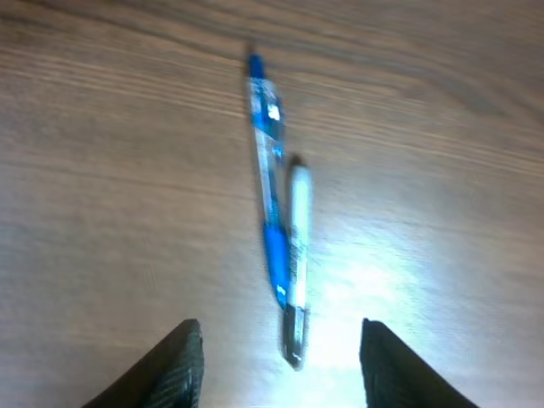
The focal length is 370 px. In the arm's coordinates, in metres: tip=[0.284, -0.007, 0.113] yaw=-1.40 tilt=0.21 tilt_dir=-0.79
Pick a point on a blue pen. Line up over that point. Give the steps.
Blue pen: pixel (268, 119)
Spot straight below the gripper: (248, 198)
Error right in the picture: about 0.012 m
Error up in the picture: about 0.045 m
Picture right, in the arm's axes = (cos(yaw), sin(yaw)) = (cos(-1.40), sin(-1.40)) = (0.170, -0.985)
Picture up, in the arm's axes = (-sin(yaw), cos(yaw)) = (0.985, 0.170)
Move = error right * picture right + error up * picture up = 0.012 * (0.170, -0.985) + 0.045 * (0.985, 0.170) = (0.046, -0.004) m
Target = tip + move = (0.284, -0.007) + (0.046, -0.004) = (0.330, -0.011) m
Length of the move = sqrt(0.046^2 + (-0.004)^2) = 0.046 m
Lined up to begin with (within 0.02 m)? 0.046 >= 0.02, so no
